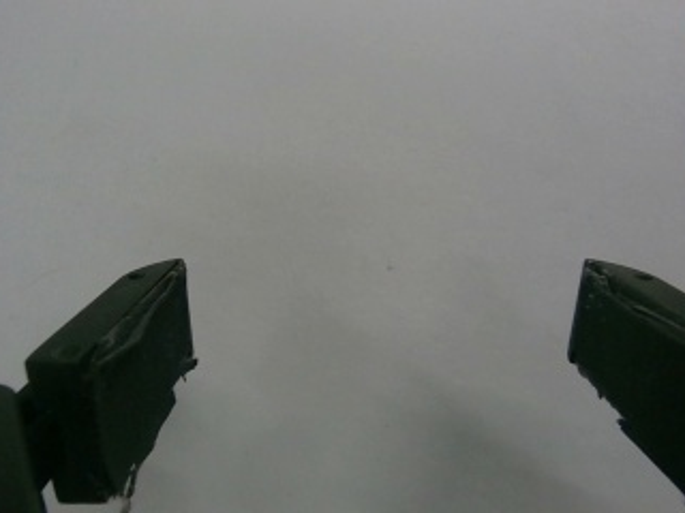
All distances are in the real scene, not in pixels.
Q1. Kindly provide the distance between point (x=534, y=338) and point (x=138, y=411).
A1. Roughly 110 millimetres in a straight line.

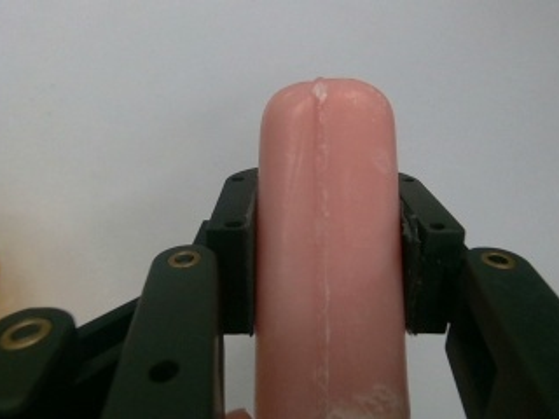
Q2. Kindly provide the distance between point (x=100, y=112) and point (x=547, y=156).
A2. Roughly 288 millimetres in a straight line.

